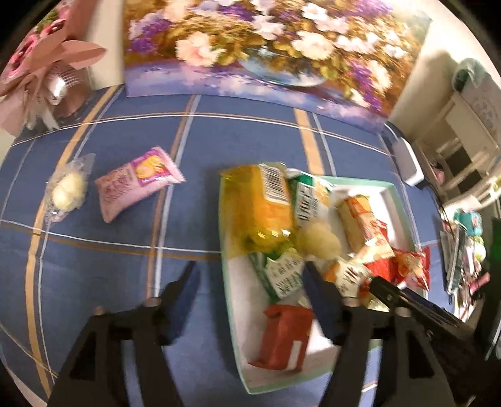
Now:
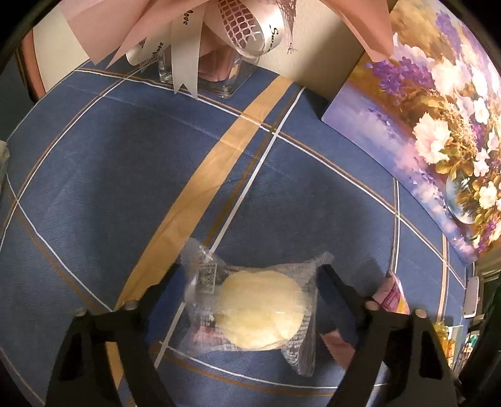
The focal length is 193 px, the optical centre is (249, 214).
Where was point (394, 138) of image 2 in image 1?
[170, 72]
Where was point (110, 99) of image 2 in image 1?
[31, 151]
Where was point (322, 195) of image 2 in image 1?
[114, 134]
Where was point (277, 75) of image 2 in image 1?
[109, 87]
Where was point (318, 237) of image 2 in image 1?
[108, 154]
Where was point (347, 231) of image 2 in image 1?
[128, 143]
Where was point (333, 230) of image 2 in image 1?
[118, 147]
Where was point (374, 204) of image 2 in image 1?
[159, 119]
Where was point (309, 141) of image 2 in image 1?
[115, 113]
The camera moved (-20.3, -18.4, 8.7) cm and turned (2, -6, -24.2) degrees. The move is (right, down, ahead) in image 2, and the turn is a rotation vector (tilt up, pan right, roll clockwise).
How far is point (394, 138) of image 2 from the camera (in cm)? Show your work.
Same point in image 1: (170, 72)
Lens distortion: too large to triangulate
Estimated depth ≈ 19.8 cm
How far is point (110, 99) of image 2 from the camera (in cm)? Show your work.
Same point in image 1: (31, 151)
Lens distortion: too large to triangulate
Estimated depth ≈ 16.5 cm
